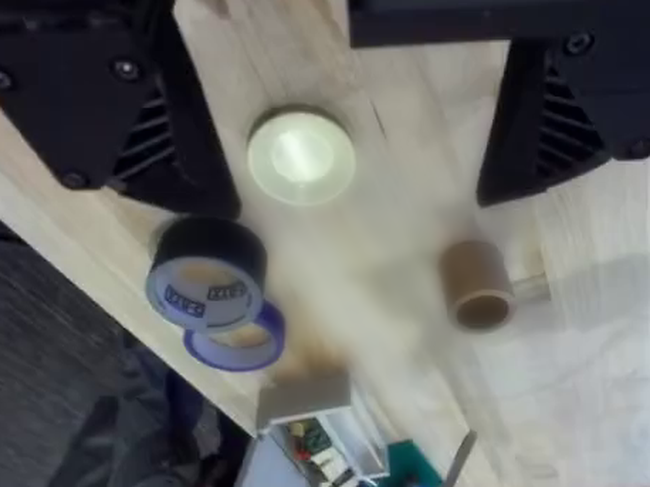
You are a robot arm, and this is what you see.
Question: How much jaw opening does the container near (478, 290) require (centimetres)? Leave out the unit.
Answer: 5.5

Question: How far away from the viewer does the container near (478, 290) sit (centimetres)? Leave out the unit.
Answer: 41.8

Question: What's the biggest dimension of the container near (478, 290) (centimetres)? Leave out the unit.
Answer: 7.9

